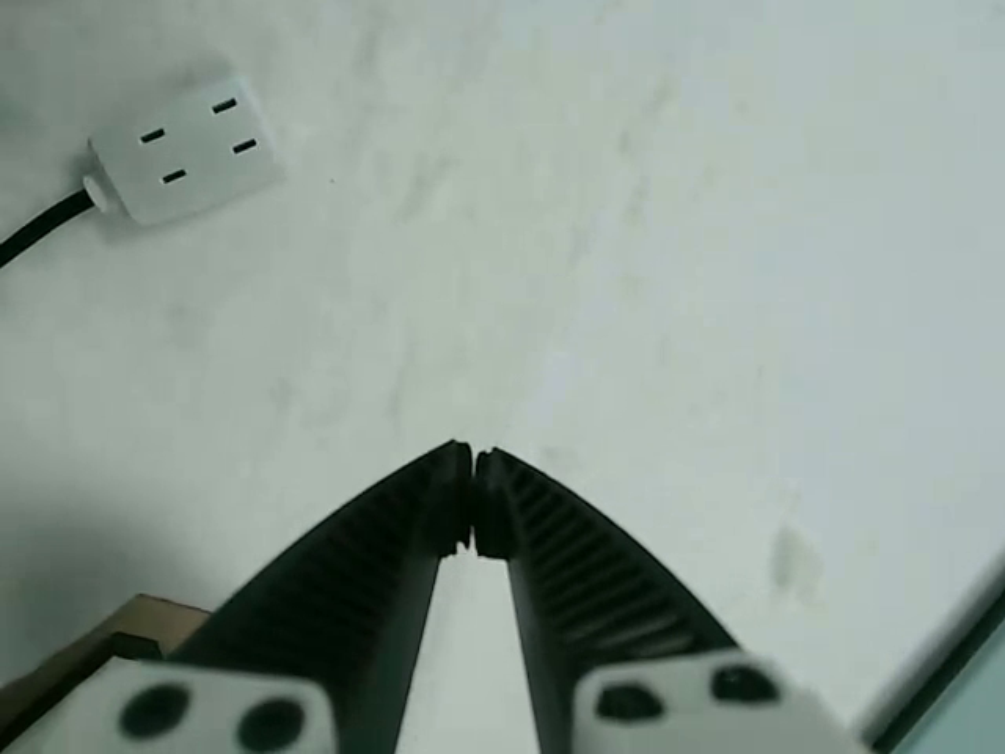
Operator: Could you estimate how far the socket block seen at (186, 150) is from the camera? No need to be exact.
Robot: 8 inches.
